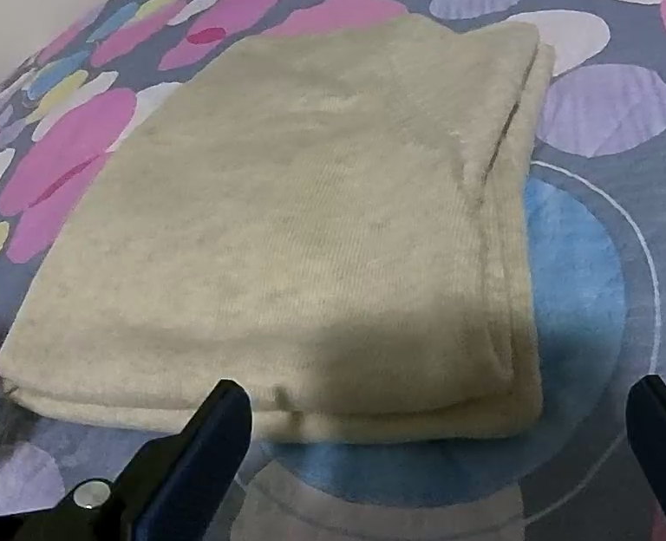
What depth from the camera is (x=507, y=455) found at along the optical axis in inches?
5.33

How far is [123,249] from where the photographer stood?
0.728 feet

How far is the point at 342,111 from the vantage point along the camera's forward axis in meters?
0.241

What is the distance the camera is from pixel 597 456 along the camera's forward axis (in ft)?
0.406

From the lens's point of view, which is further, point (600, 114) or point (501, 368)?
point (600, 114)

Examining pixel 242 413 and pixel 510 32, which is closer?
pixel 242 413

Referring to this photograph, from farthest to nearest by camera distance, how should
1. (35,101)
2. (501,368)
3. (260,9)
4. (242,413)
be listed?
(35,101), (260,9), (501,368), (242,413)

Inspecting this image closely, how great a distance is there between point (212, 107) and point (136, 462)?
233mm

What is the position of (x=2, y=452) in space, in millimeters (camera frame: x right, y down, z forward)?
(-158, 84, 205)

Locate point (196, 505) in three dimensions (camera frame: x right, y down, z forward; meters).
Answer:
(-0.027, 0.043, 0.090)

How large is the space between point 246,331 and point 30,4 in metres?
1.114

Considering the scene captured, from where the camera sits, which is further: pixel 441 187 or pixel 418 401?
pixel 441 187

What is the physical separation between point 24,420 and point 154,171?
136 mm

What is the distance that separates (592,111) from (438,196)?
4.08 inches

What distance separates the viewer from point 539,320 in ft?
0.526

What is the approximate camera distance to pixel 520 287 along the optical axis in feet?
0.522

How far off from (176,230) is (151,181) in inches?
1.79

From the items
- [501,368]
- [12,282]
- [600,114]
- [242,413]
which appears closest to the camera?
[242,413]

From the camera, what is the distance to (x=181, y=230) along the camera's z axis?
0.215 meters

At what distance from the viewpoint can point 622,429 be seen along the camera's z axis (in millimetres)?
126

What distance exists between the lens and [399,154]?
0.665 feet

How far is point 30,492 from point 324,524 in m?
0.133

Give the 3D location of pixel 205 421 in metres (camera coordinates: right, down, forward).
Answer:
(-0.026, 0.030, 0.103)
